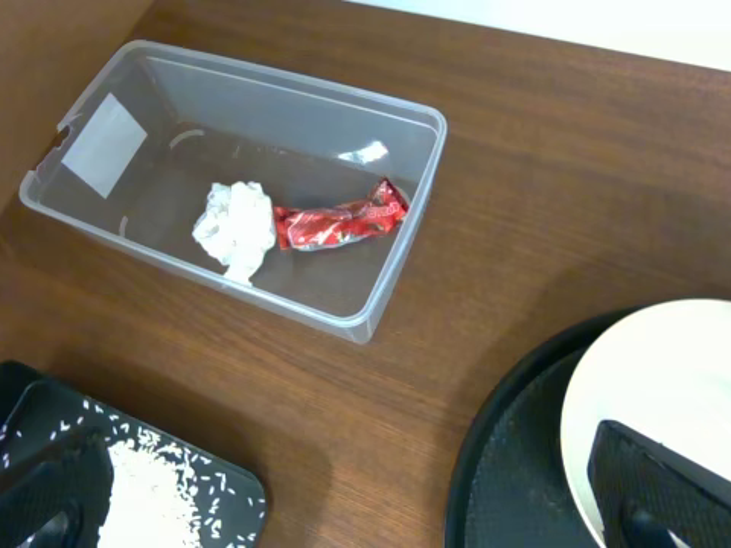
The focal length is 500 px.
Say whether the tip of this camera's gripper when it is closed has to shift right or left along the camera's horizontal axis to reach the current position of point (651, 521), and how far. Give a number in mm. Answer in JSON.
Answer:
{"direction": "right", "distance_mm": 49}

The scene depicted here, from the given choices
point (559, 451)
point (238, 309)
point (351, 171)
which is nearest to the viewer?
point (559, 451)

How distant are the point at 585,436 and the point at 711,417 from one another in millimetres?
101

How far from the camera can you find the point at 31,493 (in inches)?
2.81

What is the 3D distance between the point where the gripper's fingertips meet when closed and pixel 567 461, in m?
0.292

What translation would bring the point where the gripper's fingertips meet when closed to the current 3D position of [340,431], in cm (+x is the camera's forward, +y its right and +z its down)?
(29.6, -1.7, 9.1)

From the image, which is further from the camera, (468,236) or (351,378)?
(468,236)

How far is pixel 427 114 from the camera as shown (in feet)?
1.249

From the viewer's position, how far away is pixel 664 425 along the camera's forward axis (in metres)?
0.364

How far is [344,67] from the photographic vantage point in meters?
0.543

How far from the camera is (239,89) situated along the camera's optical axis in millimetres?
449

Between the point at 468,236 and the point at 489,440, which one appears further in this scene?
the point at 468,236

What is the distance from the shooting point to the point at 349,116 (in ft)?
1.382

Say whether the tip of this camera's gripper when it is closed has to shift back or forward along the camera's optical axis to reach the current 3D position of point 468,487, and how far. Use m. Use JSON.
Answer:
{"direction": "forward", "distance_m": 0.265}

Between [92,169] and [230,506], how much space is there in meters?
0.324

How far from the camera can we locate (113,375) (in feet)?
1.410

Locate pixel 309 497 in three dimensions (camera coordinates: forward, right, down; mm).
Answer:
(374, -42, 170)

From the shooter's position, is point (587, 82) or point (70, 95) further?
point (70, 95)

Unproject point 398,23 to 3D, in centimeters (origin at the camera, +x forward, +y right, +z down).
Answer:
(55.9, 3.7, -28.4)

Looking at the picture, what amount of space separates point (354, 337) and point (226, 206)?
171 mm

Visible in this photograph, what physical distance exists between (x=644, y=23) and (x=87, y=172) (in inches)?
21.50

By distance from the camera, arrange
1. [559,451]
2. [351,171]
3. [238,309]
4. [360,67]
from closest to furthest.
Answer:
[559,451] → [238,309] → [351,171] → [360,67]

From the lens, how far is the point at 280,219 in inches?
17.65

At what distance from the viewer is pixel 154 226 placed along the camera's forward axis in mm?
483

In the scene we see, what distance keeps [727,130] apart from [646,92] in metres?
0.079

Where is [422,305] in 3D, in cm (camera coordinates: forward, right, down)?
(42.5, 4.9, 2.7)

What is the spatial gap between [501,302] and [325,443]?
0.186 m
